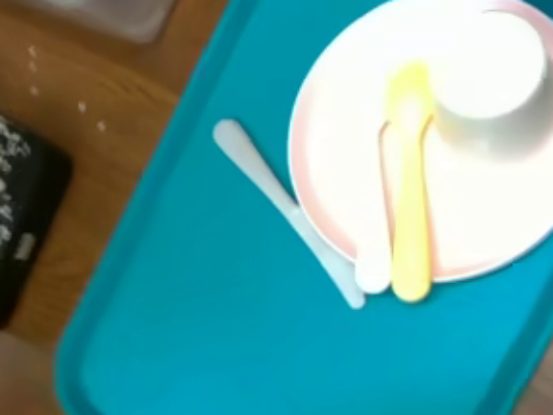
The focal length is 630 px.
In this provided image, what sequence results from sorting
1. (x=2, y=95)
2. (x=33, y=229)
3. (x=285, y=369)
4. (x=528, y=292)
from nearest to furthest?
1. (x=528, y=292)
2. (x=285, y=369)
3. (x=33, y=229)
4. (x=2, y=95)

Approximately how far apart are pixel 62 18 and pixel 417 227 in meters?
0.398

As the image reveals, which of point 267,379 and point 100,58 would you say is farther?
point 100,58

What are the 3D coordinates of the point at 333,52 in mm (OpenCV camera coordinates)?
(38, -103, 425)

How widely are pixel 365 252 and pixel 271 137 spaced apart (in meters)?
0.125

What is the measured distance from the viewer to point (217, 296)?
446 mm

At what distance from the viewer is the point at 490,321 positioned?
367 mm

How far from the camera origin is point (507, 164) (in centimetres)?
36.2

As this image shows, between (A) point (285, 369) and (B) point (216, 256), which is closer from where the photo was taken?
(A) point (285, 369)

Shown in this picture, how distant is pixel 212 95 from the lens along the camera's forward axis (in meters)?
0.484

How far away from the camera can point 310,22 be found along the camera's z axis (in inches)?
18.17

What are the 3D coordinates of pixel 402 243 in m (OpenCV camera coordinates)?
(0.073, 0.021, 0.366)

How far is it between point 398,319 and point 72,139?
0.324 metres

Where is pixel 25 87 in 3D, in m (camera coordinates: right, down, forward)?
(-0.234, -0.112, 0.580)

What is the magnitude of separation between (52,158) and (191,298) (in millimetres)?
167

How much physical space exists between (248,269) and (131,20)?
221 mm

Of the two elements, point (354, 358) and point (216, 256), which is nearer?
point (354, 358)

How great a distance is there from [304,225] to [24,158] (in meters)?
0.287

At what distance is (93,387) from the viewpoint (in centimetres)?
47.4

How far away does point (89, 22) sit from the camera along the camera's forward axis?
54.4 cm

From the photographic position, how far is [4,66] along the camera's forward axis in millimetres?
600

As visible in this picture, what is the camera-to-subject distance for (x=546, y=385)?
0.349 m

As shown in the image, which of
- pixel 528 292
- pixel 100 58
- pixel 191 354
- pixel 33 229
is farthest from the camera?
pixel 100 58
